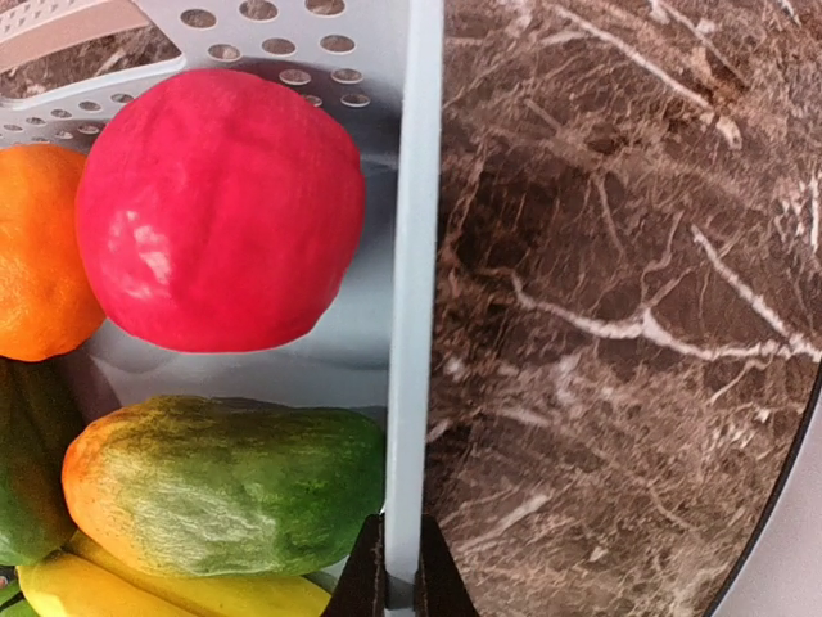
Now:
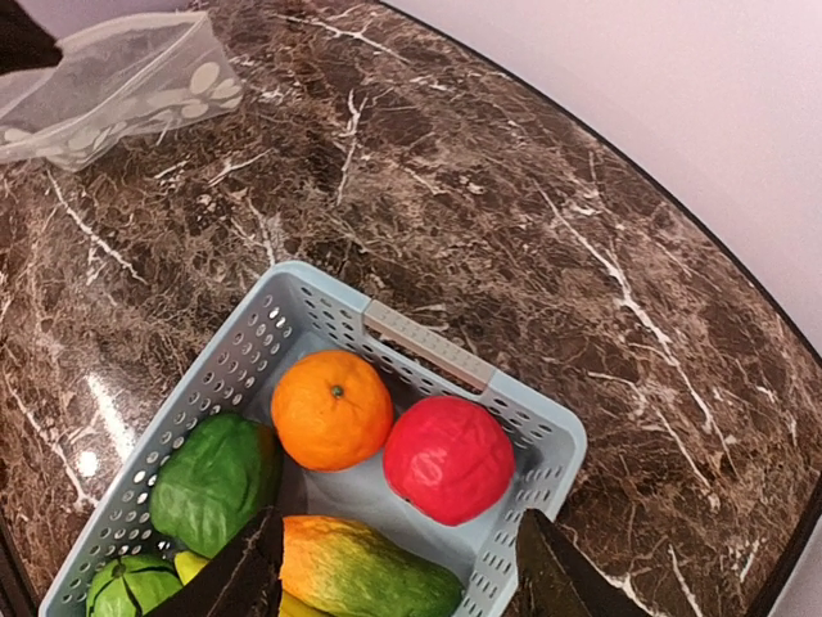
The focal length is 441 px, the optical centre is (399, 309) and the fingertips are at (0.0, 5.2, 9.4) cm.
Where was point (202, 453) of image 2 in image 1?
out of view
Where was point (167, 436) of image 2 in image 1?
out of view
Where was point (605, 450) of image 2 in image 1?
[493, 103]
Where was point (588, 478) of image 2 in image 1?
[486, 165]
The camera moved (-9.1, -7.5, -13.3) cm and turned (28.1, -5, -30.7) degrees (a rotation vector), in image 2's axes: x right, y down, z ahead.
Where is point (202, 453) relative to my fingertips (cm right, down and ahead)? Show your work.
Same point in image 1: out of view, so can't triangulate
Depth ≈ 23.0 cm
Right of the camera ≈ -11.5 cm
Down from the camera ≈ 8.4 cm
Offset = (right, down, depth) - fingertips = (-11.5, 8.4, 23.0) - (0.0, 5.2, 9.4) = (-11.5, 3.2, 13.6) cm
Would the fingertips close on that exact spot? no
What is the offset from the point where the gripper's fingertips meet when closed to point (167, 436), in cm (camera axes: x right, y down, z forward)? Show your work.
Same point in image 1: out of view, so can't triangulate
Depth ≈ 22.7 cm
Right of the camera ≈ -13.6 cm
Down from the camera ≈ 7.4 cm
Offset = (right, down, depth) - fingertips = (-13.6, 7.4, 22.7) - (0.0, 5.2, 9.4) = (-13.6, 2.2, 13.3) cm
Would the fingertips close on that exact spot? no
